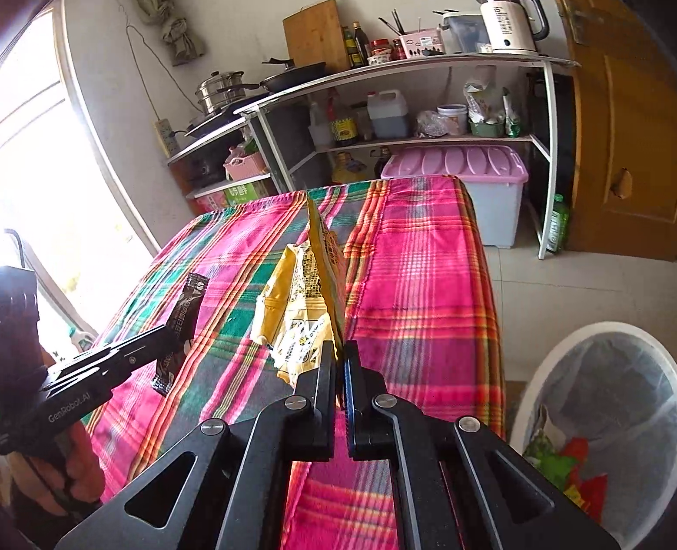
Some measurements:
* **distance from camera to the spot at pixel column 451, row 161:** 86.3 cm
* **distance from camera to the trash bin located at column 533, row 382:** 15.9 cm
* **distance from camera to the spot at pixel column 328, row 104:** 99.6 cm
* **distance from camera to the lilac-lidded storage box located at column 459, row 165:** 83.1 cm
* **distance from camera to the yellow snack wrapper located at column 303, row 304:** 16.7 cm
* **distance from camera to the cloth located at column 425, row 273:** 23.3 cm
